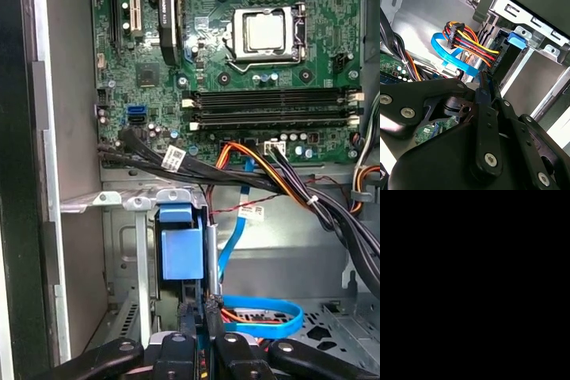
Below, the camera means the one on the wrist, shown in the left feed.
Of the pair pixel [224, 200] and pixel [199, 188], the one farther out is pixel [224, 200].
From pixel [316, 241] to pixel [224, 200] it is 10.5 centimetres.
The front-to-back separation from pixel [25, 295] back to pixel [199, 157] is 14.9 centimetres.
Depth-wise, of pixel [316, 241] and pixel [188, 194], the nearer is pixel [188, 194].
